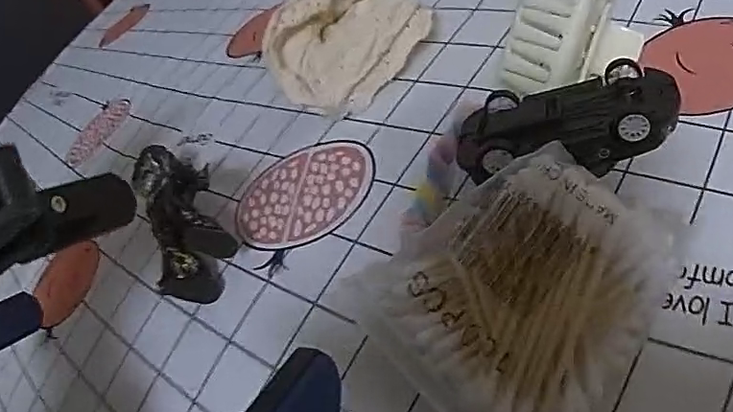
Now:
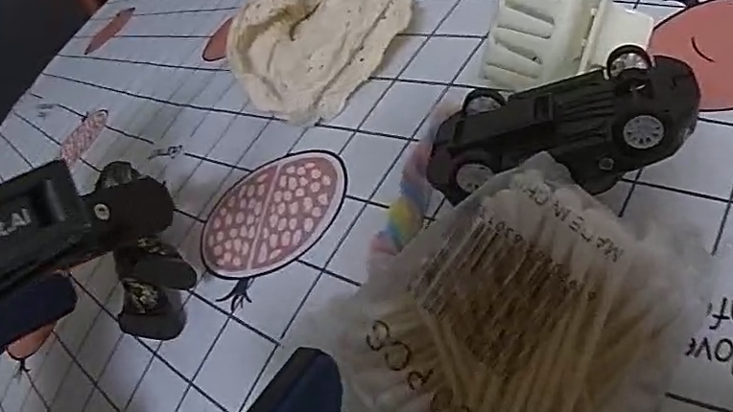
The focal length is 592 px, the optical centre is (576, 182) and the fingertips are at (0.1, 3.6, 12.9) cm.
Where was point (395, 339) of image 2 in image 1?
[433, 287]
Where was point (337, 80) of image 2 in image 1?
[365, 78]
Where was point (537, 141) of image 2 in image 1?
[549, 133]
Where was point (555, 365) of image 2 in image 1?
[562, 306]
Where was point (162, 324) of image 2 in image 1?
[202, 288]
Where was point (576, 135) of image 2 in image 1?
[579, 130]
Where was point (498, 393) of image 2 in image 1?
[517, 327]
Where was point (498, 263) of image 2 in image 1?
[519, 225]
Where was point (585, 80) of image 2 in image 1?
[587, 86]
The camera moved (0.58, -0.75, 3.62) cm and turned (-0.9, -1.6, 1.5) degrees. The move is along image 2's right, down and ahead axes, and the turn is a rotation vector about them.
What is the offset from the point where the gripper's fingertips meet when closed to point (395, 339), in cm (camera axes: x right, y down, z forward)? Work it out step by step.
In image 1: (433, 287)
Lens distortion: small
Corrected for the turn = (433, 287) rotated by (0.9, 1.6, -1.5) degrees = (453, 280)
Shift in y = 280 − 339 = -59 px
Pixels from centre = 280 − 182 = 98 px
Depth = (focal length × move down − pixels from centre × move ahead) / shift = (592 × (-0.75) − 98 × 3.62) / (-59) = (-444 − 354.76) / (-59) = -798.76 / (-59) = 13.5 cm
Right of the camera ≈ -4.4 cm
Down from the camera ≈ 3.8 cm
Offset = (right, down, depth) − fingertips = (-4.4, 3.8, 13.5) − (0.1, 3.6, 12.9) = (-4.5, 0.2, 0.6) cm
Between the fingers? maybe
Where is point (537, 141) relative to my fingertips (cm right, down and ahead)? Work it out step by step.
In image 1: (549, 133)
Lens distortion: small
Corrected for the turn = (549, 133) rotated by (0.9, 1.6, -1.5) degrees = (564, 124)
Shift in x = 564 − 537 = 27 px
Pixels from centre = 564 − 576 = -12 px
Depth = (focal length × move right − pixels from centre × move ahead) / shift = (592 × 0.58 − (-12) × 3.62) / 27 = (343.36 − (-43.44)) / 27 = 386.8 / 27 = 14.3 cm
Right of the camera = (x − centre x) × depth / focal length = (537 − 576) × 14.3 / 592 = -0.9 cm
Down from the camera = (y − centre y) × depth / focal length = (141 − 182) × 14.3 / 592 = -1.0 cm
Offset = (right, down, depth) − fingertips = (-0.9, -1.0, 14.3) − (0.1, 3.6, 12.9) = (-1.0, -4.6, 1.4) cm
Between the fingers? no
